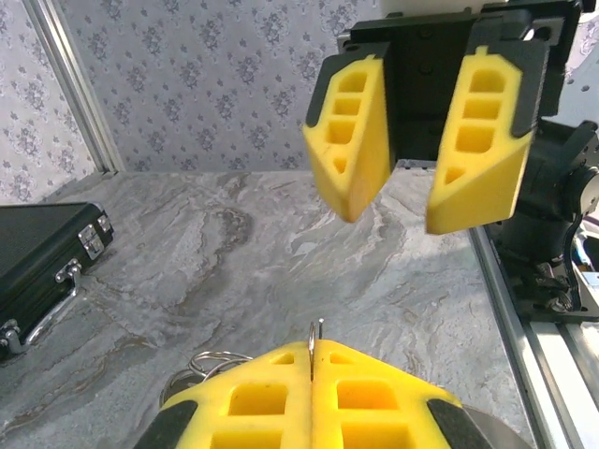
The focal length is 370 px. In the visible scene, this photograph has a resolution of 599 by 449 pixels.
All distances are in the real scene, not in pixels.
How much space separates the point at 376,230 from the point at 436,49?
0.35 meters

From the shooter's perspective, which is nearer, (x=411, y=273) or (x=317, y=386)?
(x=317, y=386)

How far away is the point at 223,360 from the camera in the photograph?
0.34m

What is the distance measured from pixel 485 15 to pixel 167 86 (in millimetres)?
696

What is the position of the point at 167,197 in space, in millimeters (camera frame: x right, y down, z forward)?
(-234, -47, 625)

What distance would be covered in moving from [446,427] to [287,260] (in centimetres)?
39.8

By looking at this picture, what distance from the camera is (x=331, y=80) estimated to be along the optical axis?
0.14 m

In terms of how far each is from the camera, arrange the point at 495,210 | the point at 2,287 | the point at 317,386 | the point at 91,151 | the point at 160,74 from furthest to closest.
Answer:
1. the point at 91,151
2. the point at 160,74
3. the point at 2,287
4. the point at 495,210
5. the point at 317,386

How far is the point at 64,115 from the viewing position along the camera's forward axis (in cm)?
72.9

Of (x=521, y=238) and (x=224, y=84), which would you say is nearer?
(x=521, y=238)

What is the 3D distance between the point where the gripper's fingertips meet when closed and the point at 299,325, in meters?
0.28

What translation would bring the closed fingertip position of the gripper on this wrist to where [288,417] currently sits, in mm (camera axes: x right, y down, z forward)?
(-4, -4, -33)

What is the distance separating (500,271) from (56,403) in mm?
449

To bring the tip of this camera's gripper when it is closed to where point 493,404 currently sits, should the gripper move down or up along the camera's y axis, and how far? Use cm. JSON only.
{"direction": "down", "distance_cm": 10.3}

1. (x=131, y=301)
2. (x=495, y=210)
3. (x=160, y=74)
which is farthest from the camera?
(x=160, y=74)

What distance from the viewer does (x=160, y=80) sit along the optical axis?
2.339 ft

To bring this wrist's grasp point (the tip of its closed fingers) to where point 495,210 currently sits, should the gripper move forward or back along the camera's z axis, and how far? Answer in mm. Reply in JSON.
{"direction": "forward", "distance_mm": 30}

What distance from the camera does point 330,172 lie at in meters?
0.13

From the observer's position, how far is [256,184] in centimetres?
63.3

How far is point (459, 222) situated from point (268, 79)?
624 millimetres

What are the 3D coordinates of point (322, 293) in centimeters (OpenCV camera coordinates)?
(2.0, 7.4, 40.0)

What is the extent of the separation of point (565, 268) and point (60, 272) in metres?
0.55

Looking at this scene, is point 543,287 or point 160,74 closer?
point 543,287

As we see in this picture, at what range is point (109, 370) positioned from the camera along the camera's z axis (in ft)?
1.11

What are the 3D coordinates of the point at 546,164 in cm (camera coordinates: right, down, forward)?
(21.4, -5.4, 32.1)

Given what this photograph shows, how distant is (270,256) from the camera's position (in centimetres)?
46.2

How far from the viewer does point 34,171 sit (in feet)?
2.19
